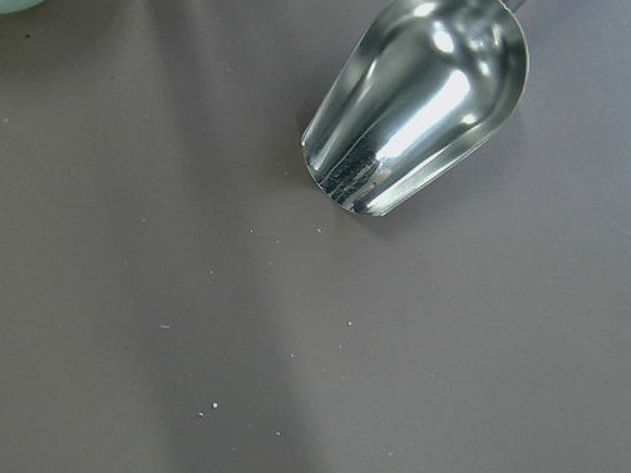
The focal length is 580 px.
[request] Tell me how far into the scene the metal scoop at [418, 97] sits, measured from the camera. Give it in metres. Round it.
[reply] 0.35 m
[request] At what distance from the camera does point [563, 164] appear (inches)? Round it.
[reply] 14 in
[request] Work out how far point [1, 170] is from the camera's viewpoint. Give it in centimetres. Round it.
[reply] 39 cm
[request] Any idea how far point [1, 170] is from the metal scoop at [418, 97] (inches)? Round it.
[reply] 11 in
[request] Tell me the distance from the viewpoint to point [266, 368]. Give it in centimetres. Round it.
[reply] 38 cm
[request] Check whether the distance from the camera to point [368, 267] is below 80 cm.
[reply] Yes
